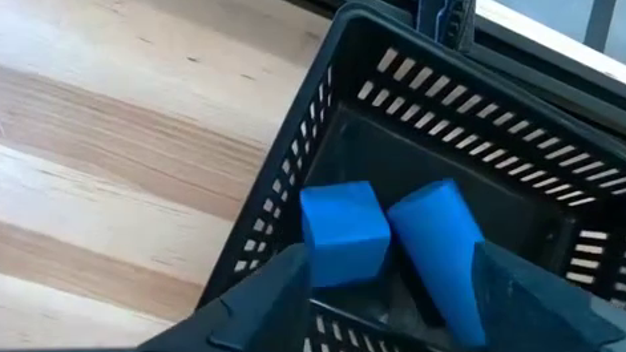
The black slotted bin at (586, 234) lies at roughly 189 millimeters from the camera.
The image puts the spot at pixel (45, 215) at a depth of 171 millimeters.
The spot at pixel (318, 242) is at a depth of 154 millimeters.
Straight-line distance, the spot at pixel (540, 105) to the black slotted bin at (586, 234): 85 millimeters.
